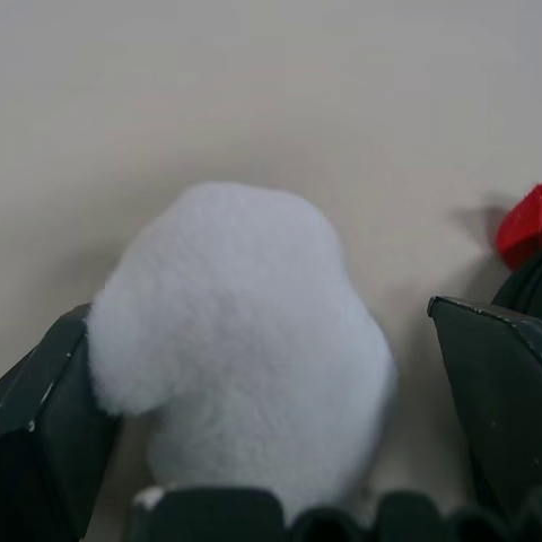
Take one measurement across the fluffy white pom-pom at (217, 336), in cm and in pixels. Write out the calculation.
Actual span ≈ 5.8 cm
Edge pixels: (93, 301), (394, 386)
Apparent span = √((394 − 93)² + (386 − 301)²) = 313 px
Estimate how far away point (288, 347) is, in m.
0.071
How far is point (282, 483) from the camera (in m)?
0.070
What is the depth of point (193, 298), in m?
0.069
